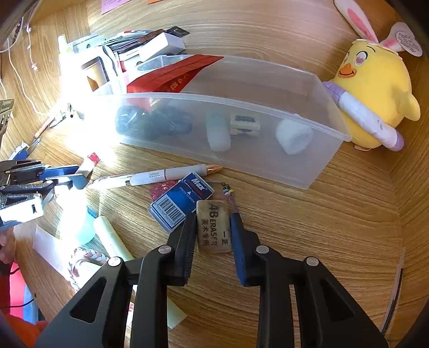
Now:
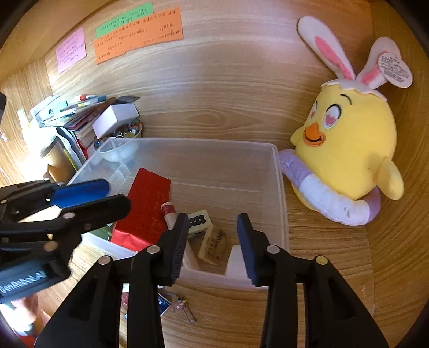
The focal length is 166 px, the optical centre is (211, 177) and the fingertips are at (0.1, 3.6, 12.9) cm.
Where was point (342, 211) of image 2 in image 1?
[376, 122]
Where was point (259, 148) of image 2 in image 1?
[303, 75]
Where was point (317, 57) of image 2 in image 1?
[349, 25]
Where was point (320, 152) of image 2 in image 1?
[353, 80]
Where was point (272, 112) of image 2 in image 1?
[310, 61]
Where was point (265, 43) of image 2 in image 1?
[307, 6]
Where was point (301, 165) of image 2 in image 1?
[339, 86]
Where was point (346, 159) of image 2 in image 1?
[374, 85]
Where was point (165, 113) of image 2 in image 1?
[212, 48]
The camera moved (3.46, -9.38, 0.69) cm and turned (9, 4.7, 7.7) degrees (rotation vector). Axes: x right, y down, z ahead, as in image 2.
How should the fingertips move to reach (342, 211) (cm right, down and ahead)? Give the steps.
In image 1: (376, 122)
Lens distortion: too large to triangulate
Estimated depth ≈ 11.5 cm
Right of the camera ≈ 12.1 cm
Down from the camera ≈ 3.1 cm
From the fingertips = (right, down, depth) − fingertips = (12.1, 3.1, 11.5) − (0.1, 3.6, 12.9) = (12.0, -0.5, -1.4) cm
Between the fingers? no
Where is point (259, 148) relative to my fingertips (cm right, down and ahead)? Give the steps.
In image 1: (303, 75)
Lens distortion: too large to triangulate
Estimated depth ≈ 19.5 cm
Right of the camera ≈ 5.9 cm
Down from the camera ≈ -3.6 cm
From the fingertips = (right, down, depth) − fingertips = (5.9, -3.6, 19.5) − (0.1, 3.6, 12.9) = (5.8, -7.2, 6.6) cm
Between the fingers? no
